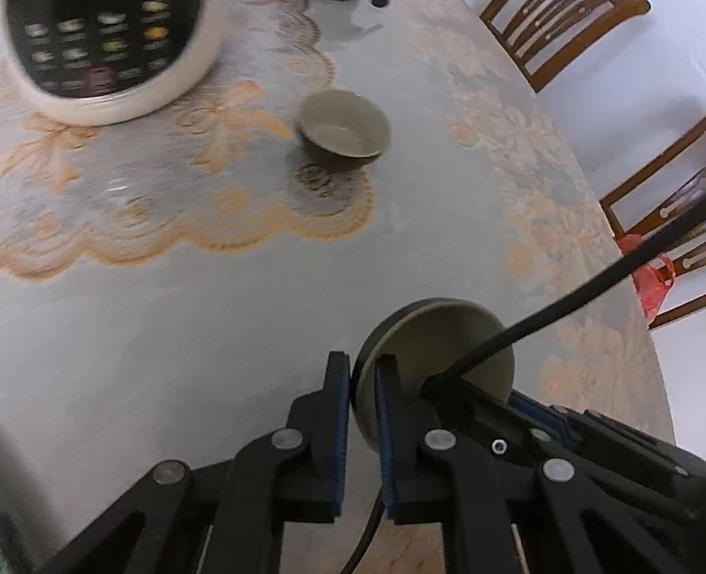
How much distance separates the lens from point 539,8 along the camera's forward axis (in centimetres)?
77.4

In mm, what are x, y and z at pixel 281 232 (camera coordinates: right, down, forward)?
(-40, -31, 210)

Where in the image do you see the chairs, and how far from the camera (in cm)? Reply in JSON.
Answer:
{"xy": [563, 8], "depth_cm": 70.5}

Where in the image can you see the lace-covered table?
[126,340]

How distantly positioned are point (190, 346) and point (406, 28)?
14.45 inches

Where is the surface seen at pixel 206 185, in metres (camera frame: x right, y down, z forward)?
(-0.085, -0.058, 0.205)

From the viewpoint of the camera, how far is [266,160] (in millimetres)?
223

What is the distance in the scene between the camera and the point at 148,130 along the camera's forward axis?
0.669ft

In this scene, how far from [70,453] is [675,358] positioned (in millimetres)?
1092

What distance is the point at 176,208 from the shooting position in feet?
0.637

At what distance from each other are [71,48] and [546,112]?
439mm

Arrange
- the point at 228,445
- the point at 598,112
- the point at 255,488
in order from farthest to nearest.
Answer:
the point at 598,112 > the point at 228,445 > the point at 255,488

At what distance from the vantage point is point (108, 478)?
0.138 metres

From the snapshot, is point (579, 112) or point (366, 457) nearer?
point (366, 457)

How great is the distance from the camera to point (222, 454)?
16.1cm

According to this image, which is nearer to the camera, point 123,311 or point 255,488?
point 255,488

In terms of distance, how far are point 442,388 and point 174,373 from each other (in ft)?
0.408

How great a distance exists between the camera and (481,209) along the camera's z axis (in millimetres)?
265

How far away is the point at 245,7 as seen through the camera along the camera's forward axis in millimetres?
273
